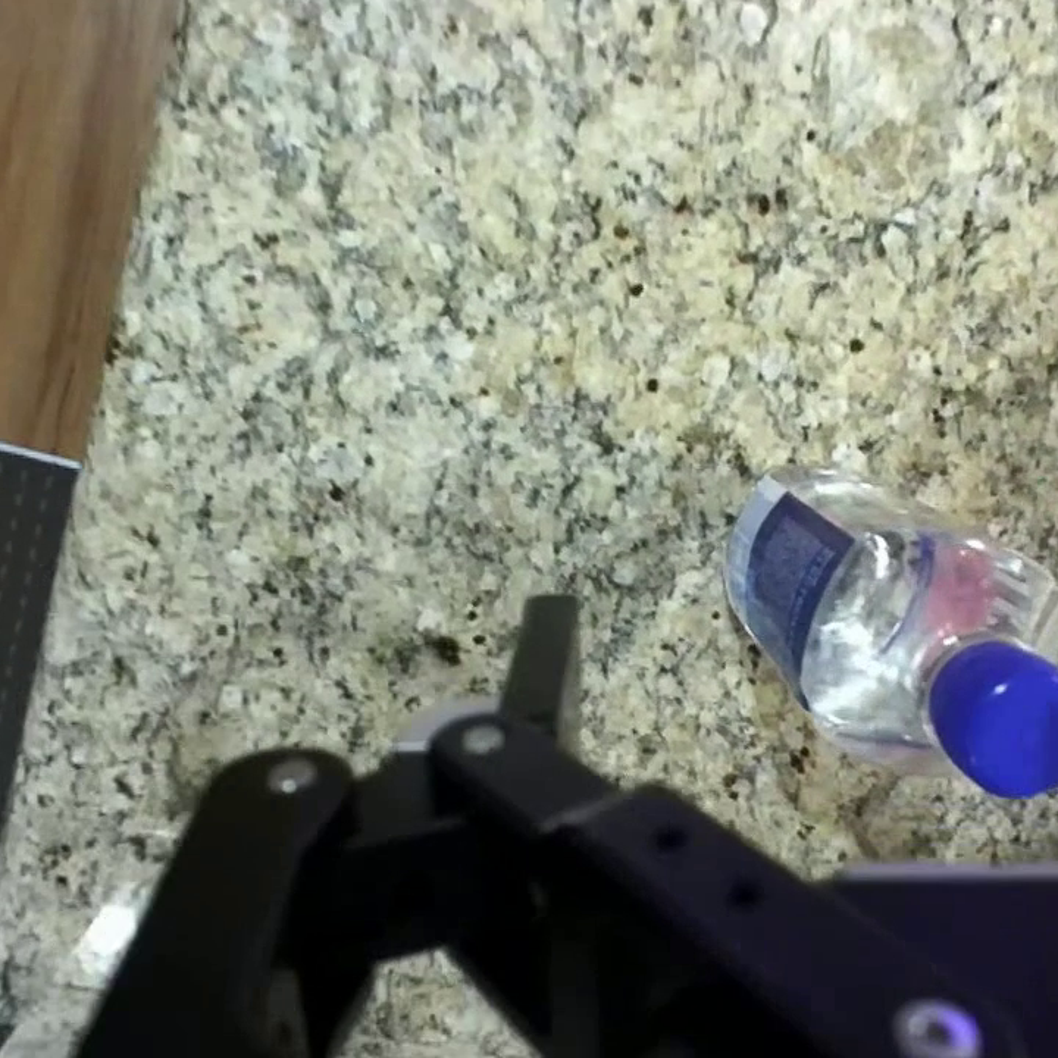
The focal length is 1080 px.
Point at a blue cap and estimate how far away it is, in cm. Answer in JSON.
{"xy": [1005, 700], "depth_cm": 22.4}
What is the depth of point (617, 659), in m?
0.40
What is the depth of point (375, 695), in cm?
38.7
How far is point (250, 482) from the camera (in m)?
0.37
